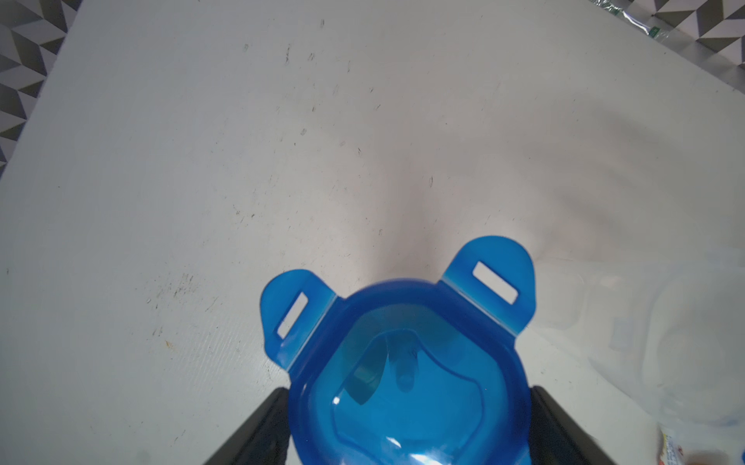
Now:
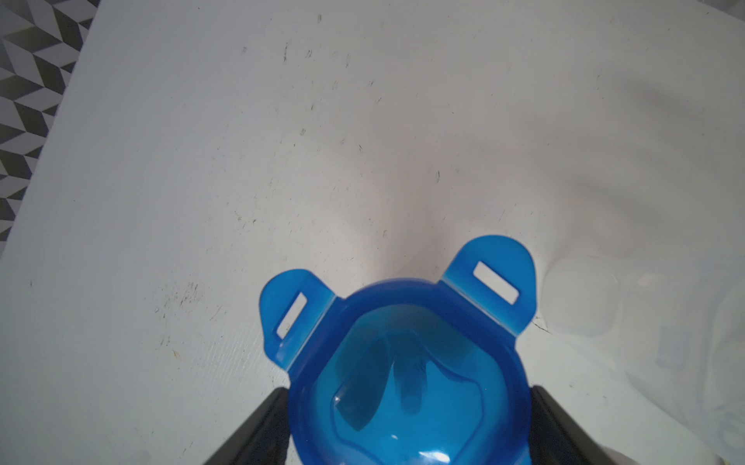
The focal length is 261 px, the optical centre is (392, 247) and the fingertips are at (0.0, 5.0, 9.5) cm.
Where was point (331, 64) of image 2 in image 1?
[332, 68]
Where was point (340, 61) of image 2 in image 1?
[342, 66]
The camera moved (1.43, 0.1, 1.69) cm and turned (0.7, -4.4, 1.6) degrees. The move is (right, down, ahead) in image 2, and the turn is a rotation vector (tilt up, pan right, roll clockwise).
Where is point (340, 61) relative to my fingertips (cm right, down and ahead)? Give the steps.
Match in image 1: (342, 66)
Lens distortion: small
Corrected for the turn = (342, 66) rotated by (-0.7, 4.4, -1.6) degrees = (358, 74)
Disparity in x = 358 - 340 = 18 px
Pixels from centre = 358 - 392 = -34 px
Depth = (focal length × move right - pixels from centre × move ahead) / disparity = (261 × 1.43 - (-34) × 1.69) / 18 = (373.23 - (-57.46)) / 18 = 430.69 / 18 = 23.9 cm
Right of the camera ≈ -4.8 cm
Down from the camera ≈ -16.0 cm
Offset = (right, down, depth) - fingertips = (-4.8, -16.0, 23.9) - (0.0, 5.0, 9.5) = (-4.8, -21.0, 14.4) cm
Between the fingers? no
